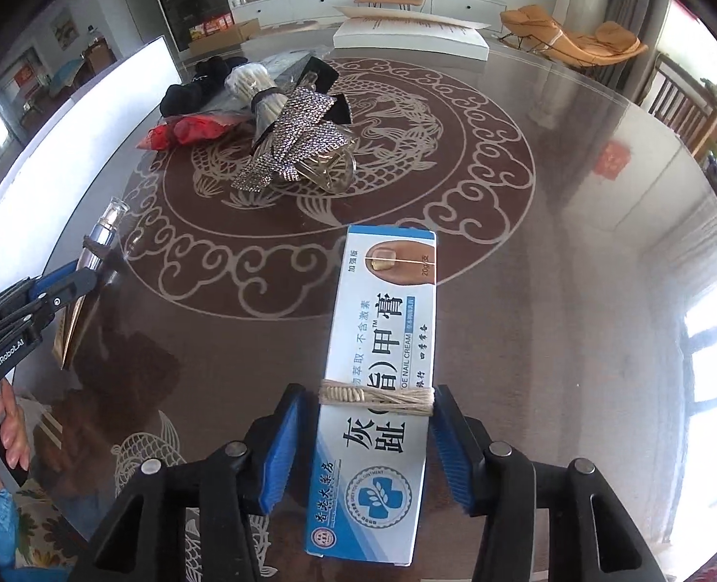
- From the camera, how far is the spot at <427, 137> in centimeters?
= 20.1
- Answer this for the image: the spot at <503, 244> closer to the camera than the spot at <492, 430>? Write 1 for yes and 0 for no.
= 0
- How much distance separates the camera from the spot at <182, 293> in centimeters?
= 15.7
